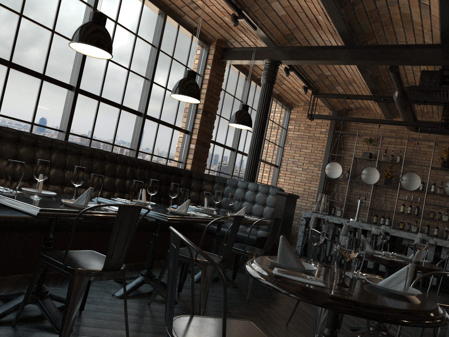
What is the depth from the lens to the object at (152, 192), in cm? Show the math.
Edges: (156, 179), (149, 205)
Physical size parallel to the image plane ~ 23.5 cm
Apparent size = sqrt((156 - 149)**2 + (205 - 179)**2) = 27 px
Focal length ~ 390 px
Depth = focal length * physical size / apparent size = 390 * 23.5 / 27 = 339.4 cm
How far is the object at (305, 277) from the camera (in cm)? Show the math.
Edges: (272, 271), (331, 283)
Physical size parallel to the image plane ~ 24.1 cm
Apparent size = sqrt((331 - 272)**2 + (283 - 271)**2) = 60 px
Depth = focal length * physical size / apparent size = 390 * 24.1 / 60 = 156.7 cm
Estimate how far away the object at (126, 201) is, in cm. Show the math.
Edges: (110, 199), (137, 203)
Physical size parallel to the image plane ~ 23.6 cm
Apparent size = sqrt((137 - 110)**2 + (203 - 199)**2) = 27 px
Depth = focal length * physical size / apparent size = 390 * 23.6 / 27 = 340.9 cm
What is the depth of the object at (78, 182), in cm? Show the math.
Edges: (79, 166), (74, 200)
Physical size parallel to the image plane ~ 23.6 cm
Apparent size = sqrt((79 - 74)**2 + (200 - 166)**2) = 34 px
Depth = focal length * physical size / apparent size = 390 * 23.6 / 34 = 270.7 cm
